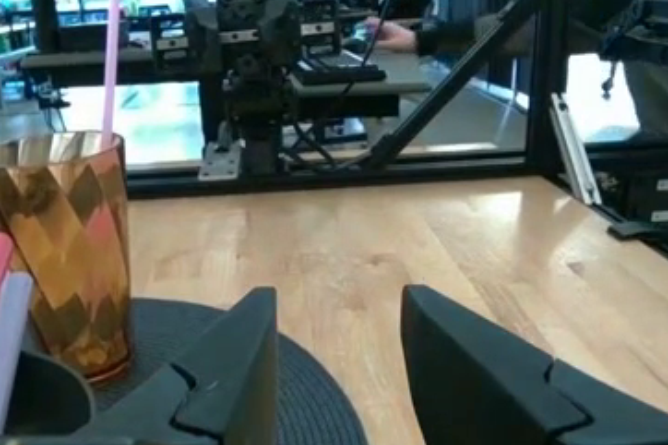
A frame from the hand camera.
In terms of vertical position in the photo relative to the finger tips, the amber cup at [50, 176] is further up.
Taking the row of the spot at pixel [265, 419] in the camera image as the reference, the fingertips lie above it.
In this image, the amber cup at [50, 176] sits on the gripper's left.
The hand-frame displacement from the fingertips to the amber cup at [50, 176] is 14.1 cm to the left, 4.6 cm down and 22.6 cm forward.
